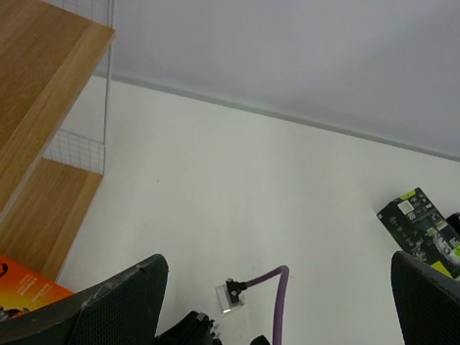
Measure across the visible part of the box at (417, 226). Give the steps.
Real size ≈ 17.7 cm
Edges: (395, 199), (458, 276)
Apparent size = sqrt((458 - 395)^2 + (276 - 199)^2) = 99 px
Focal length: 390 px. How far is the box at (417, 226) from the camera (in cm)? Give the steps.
Depth = focal length * real size / apparent size = 390 * 17.7 / 99 = 69.7 cm
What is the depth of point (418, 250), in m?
0.714
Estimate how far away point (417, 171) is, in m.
0.899
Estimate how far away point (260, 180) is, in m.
0.690
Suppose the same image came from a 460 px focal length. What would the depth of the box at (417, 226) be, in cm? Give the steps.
Depth = focal length * real size / apparent size = 460 * 17.7 / 99 = 82.2 cm
